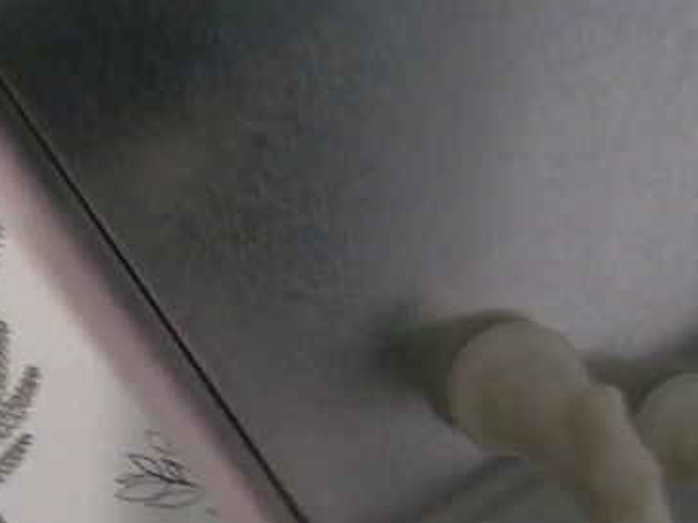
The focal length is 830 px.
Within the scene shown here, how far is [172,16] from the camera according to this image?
0.306ft

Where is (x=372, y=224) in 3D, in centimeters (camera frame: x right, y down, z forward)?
(0.2, -0.4, 10.5)

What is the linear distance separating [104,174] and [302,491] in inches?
1.98

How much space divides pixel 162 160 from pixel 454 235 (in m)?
0.04

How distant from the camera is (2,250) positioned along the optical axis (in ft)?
0.30

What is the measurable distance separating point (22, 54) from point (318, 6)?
0.03 m

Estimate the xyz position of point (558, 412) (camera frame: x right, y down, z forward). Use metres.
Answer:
(0.028, 0.021, 0.117)

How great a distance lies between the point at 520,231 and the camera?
0.11 m

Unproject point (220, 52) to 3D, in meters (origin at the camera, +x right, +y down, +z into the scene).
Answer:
(-0.015, -0.024, 0.096)

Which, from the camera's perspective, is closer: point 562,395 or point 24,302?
point 24,302

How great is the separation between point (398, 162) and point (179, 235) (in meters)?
0.03

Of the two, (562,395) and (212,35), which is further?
(562,395)

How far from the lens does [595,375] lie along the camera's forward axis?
0.12 m

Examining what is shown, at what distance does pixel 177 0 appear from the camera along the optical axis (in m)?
0.09

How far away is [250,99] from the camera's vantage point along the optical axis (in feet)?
0.32

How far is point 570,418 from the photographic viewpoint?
0.385ft

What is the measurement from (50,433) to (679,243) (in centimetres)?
8.7

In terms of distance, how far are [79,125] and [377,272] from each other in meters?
0.04

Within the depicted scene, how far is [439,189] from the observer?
0.350ft

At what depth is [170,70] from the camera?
0.09 meters
